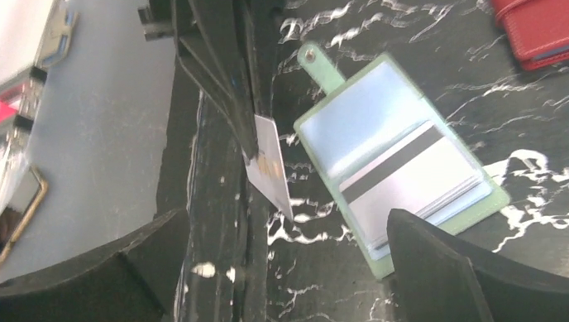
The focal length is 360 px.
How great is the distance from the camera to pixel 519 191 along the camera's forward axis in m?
0.229

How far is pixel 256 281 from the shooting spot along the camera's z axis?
0.313 metres

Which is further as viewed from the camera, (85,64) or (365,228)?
(85,64)

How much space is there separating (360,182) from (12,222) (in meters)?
0.573

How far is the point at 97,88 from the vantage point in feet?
1.935

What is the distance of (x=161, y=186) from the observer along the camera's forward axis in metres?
0.417

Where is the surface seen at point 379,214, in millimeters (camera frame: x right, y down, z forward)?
(69, 39, 259)

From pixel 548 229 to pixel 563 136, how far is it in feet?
0.203

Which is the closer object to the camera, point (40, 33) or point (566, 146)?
point (566, 146)

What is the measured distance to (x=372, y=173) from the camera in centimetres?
27.4

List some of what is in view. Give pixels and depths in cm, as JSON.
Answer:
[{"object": "card holder", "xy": [359, 112], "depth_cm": 30.0}, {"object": "striped card", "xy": [408, 179], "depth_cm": 25.7}, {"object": "white card", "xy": [271, 175], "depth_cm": 20.6}]

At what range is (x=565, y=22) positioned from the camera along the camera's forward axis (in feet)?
0.758

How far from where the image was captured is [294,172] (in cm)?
32.8

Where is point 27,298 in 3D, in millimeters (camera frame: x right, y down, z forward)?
(-47, 25, 65)

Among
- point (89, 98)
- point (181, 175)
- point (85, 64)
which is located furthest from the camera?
point (85, 64)

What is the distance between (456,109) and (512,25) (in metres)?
0.068

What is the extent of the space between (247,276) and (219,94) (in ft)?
0.571

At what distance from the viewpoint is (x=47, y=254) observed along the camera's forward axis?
1.635 ft
